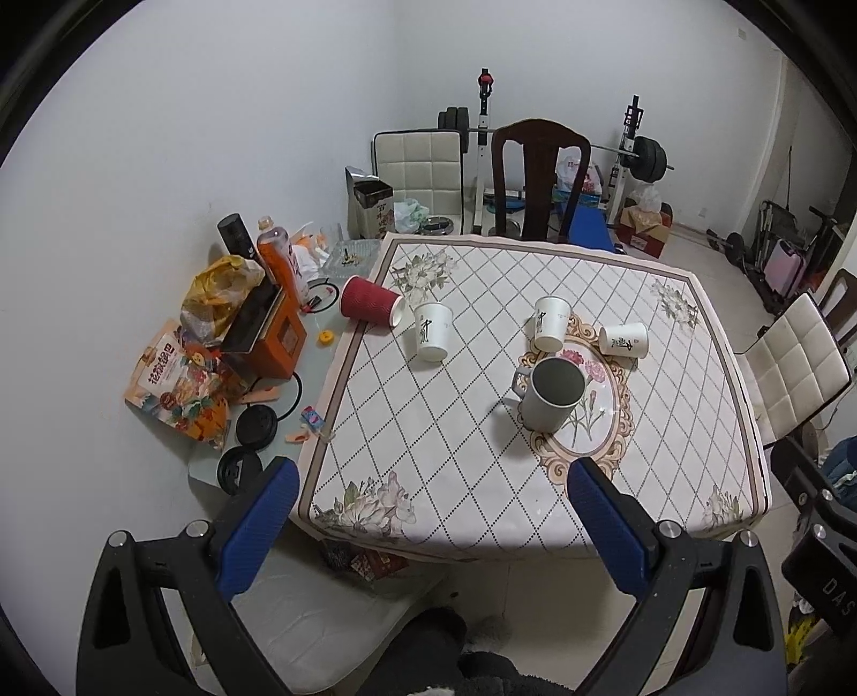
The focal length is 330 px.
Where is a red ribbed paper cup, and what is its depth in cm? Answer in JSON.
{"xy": [371, 308], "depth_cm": 59.3}
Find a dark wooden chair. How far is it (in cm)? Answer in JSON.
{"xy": [539, 178], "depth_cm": 113.6}
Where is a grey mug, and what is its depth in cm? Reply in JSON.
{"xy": [549, 394], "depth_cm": 44.0}
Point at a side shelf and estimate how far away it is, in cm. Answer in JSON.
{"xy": [310, 364], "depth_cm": 59.9}
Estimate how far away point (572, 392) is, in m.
0.429
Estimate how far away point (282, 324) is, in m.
0.542
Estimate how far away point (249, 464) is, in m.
0.472
